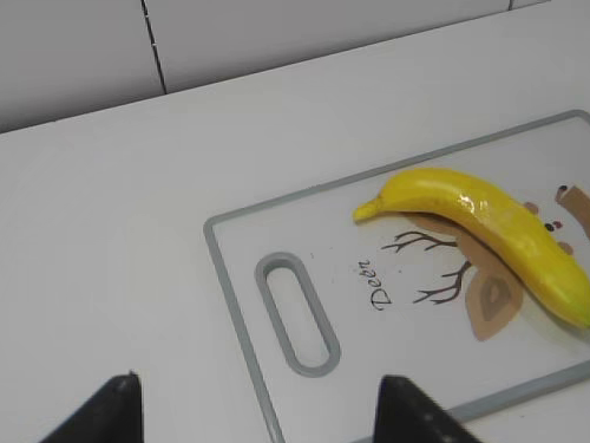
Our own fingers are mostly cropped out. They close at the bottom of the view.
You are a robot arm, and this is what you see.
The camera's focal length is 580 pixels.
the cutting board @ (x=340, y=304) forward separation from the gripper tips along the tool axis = 298 millimetres
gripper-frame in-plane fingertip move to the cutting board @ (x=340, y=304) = 66 millimetres right, 107 millimetres down
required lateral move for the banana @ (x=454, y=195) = Right
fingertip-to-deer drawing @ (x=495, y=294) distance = 355 millimetres
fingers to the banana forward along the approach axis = 337 millimetres
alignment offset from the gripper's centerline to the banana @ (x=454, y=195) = 155 millimetres right, 33 millimetres down
